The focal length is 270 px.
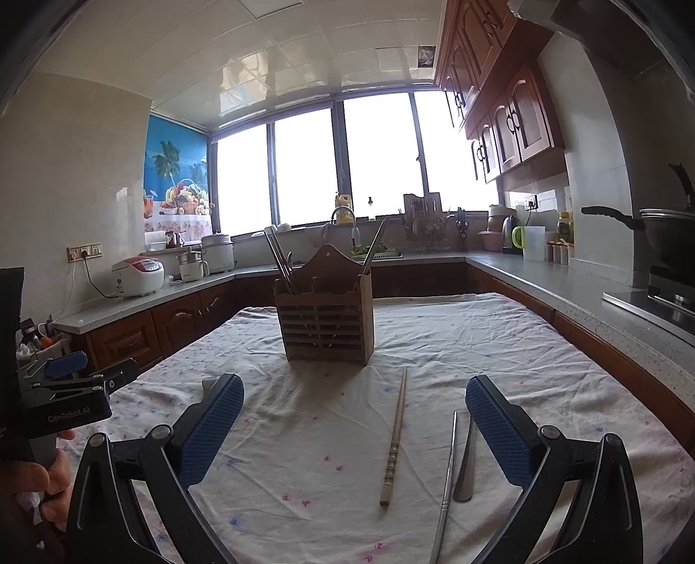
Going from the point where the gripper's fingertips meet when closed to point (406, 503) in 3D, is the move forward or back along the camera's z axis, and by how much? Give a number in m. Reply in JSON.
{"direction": "forward", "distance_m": 0.027}

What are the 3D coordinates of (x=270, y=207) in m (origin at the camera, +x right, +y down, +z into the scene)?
(-0.753, -0.821, 2.260)

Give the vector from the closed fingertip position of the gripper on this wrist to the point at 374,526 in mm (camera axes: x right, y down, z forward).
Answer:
(14, 127, 9)

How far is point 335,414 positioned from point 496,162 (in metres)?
1.580

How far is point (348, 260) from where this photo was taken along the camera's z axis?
0.440 m

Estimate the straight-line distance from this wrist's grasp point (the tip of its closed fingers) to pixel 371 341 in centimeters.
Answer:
31.5

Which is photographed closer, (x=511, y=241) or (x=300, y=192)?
(x=511, y=241)

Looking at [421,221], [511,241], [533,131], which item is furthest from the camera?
[421,221]

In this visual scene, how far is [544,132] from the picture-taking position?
2.199ft

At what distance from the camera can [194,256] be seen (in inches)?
59.39

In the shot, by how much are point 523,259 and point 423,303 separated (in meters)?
0.750

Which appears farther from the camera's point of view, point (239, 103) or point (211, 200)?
point (211, 200)

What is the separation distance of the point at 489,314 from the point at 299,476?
527mm

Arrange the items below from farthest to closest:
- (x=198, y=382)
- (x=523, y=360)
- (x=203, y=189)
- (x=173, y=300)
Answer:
(x=203, y=189) > (x=173, y=300) > (x=198, y=382) > (x=523, y=360)

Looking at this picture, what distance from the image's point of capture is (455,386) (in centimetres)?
31.2

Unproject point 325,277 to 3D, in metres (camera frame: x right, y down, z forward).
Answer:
(-0.046, -0.033, 0.449)

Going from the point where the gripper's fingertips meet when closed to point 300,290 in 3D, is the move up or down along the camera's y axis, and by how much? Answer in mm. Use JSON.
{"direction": "up", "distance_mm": 49}

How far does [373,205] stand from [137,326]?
1852 mm

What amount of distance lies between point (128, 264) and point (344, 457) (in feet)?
4.791

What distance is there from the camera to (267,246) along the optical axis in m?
2.154

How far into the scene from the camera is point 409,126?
1893 mm

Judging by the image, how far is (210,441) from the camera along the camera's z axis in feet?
0.237

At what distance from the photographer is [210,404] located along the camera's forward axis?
78 mm

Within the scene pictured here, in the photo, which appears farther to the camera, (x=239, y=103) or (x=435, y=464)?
(x=239, y=103)

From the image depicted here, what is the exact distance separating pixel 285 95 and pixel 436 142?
141.3cm

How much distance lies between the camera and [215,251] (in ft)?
6.010

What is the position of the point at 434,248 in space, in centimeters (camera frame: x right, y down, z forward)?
(54.9, -33.5, 174.1)
